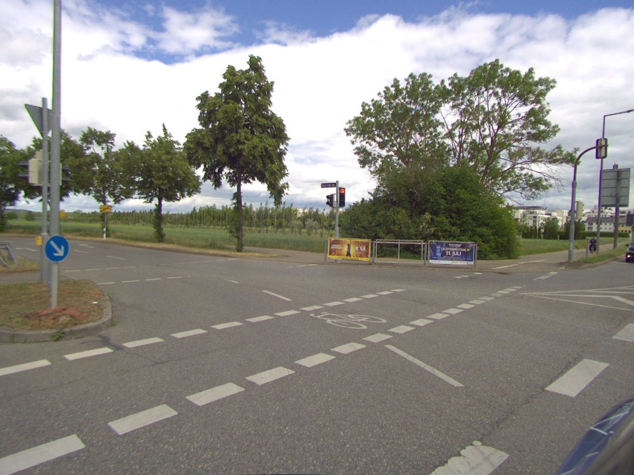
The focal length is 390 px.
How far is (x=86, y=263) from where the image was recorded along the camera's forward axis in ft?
52.7

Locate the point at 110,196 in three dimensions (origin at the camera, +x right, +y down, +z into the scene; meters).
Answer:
(-20.82, -3.99, 38.14)

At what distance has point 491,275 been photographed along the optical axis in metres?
14.1

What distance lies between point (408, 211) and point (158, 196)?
1802 cm

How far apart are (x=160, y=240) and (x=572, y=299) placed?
27.5 m

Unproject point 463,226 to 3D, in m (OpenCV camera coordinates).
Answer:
(8.44, -0.61, 23.51)

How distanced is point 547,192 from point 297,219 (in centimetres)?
4054

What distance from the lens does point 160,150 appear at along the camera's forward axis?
2687cm

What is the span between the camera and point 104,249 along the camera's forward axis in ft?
81.8

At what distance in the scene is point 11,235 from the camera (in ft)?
138

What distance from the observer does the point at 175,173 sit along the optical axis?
27555 mm

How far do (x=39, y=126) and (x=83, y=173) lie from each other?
108 ft

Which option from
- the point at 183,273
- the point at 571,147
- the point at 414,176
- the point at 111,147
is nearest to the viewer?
the point at 183,273

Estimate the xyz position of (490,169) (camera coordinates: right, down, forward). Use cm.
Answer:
(1242, -474, 2934)

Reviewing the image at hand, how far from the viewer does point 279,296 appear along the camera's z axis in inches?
346

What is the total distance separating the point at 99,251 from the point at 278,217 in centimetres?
4848

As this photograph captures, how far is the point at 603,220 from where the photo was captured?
30.5 meters

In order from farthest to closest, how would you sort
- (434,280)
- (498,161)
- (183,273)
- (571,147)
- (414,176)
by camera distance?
(498,161), (571,147), (414,176), (183,273), (434,280)

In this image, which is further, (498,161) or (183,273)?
(498,161)

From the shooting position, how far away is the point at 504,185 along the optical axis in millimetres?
31365

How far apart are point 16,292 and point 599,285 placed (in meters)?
14.8

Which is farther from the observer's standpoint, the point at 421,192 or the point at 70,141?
the point at 70,141

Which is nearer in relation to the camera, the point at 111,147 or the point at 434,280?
the point at 434,280
